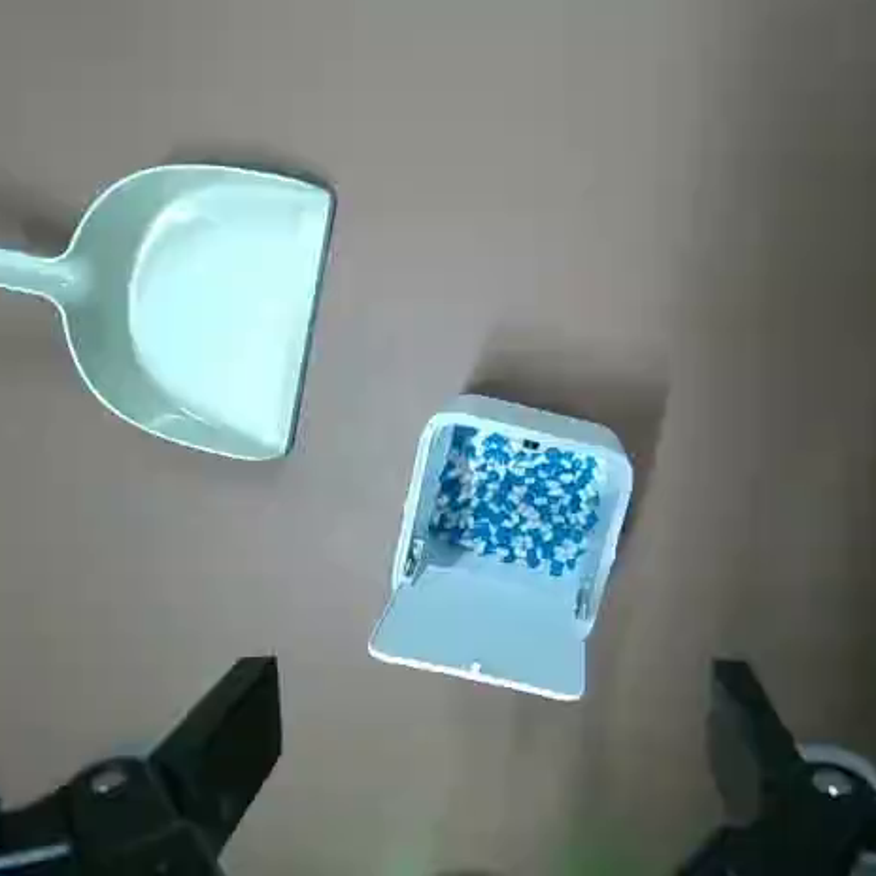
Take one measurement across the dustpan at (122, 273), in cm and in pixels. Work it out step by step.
Physical size ~ 19.2 cm
Edge pixels: (100, 401), (141, 171)
Size in pixels = sqrt((141 - 100)**2 + (401 - 171)**2) = 234 px
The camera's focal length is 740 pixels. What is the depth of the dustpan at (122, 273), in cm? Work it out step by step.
Depth = focal length * physical size / size in pixels = 740 * 19.2 / 234 = 60.7 cm
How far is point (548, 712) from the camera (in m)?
0.678
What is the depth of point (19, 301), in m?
0.622
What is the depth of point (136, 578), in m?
0.666
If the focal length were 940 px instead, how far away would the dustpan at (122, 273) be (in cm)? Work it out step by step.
Depth = focal length * physical size / size in pixels = 940 * 19.2 / 234 = 77.1 cm
